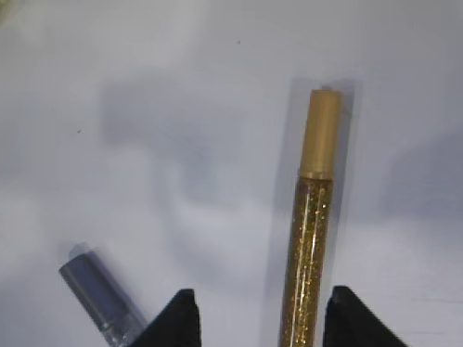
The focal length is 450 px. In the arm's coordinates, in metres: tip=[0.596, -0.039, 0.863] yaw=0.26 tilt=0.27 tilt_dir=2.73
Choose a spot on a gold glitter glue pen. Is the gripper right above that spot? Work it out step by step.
Gold glitter glue pen: at (306, 254)
Going straight down, the gripper lands at: (289, 234)
Offset right in the picture ≈ 0.006 m
Offset up in the picture ≈ -0.007 m
Picture right, in the arm's axes = (cos(yaw), sin(yaw)) = (cos(0.26), sin(0.26)) = (0.966, 0.257)
Picture up, in the arm's axes = (-sin(yaw), cos(yaw)) = (-0.257, 0.966)
Move = offset right * picture right + offset up * picture up = 0.006 * (0.966, 0.257) + (-0.007) * (-0.257, 0.966) = (0.008, -0.005) m
Goal = tip + move = (0.596, -0.039) + (0.008, -0.005) = (0.604, -0.044) m
Length of the move = sqrt(0.008^2 + (-0.005)^2) = 0.009 m
Lined up (within 0.02 m)? 0.009 < 0.02, so yes
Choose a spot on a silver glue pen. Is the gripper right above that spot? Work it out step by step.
Silver glue pen: at (105, 302)
Going straight down, the gripper lands at: (289, 234)
Offset right in the picture ≈ -0.078 m
Offset up in the picture ≈ -0.034 m
Picture right, in the arm's axes = (cos(yaw), sin(yaw)) = (cos(0.26), sin(0.26)) = (0.966, 0.257)
Picture up, in the arm's axes = (-sin(yaw), cos(yaw)) = (-0.257, 0.966)
Move = offset right * picture right + offset up * picture up = -0.078 * (0.966, 0.257) + (-0.034) * (-0.257, 0.966) = (-0.067, -0.053) m
Goal = tip + move = (0.596, -0.039) + (-0.067, -0.053) = (0.529, -0.092) m
Length of the move = sqrt((-0.067)^2 + (-0.053)^2) = 0.085 m
Lined up (within 0.02 m)? 0.085 >= 0.02, so no
